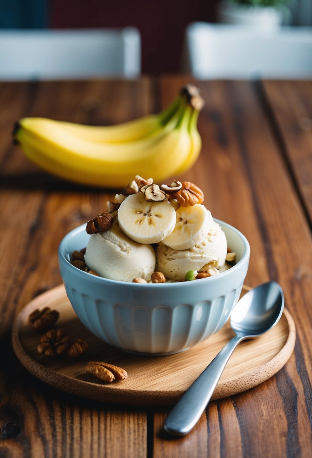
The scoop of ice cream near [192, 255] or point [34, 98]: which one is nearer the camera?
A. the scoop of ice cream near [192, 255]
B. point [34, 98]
A. the scoop of ice cream near [192, 255]
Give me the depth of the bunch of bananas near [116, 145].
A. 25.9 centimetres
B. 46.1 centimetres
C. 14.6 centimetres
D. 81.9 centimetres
D. 81.9 centimetres
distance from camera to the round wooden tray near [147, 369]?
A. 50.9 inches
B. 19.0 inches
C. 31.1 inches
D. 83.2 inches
B. 19.0 inches
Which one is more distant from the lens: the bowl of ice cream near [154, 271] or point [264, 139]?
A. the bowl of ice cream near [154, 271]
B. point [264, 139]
B. point [264, 139]
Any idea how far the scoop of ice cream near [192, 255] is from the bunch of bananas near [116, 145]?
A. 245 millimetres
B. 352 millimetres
B. 352 millimetres
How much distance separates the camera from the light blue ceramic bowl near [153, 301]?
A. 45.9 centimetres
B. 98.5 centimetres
A. 45.9 centimetres
